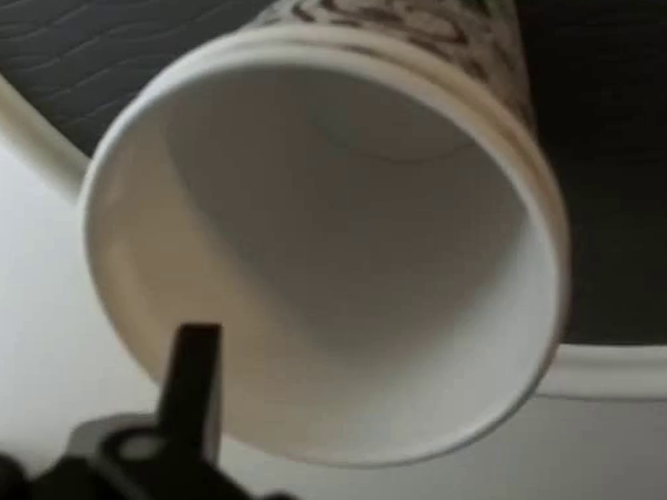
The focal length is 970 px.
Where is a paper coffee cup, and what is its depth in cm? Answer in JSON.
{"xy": [320, 205], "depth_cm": 24.6}
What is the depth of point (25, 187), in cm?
35.0
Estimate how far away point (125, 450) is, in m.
0.117
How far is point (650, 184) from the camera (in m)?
0.278
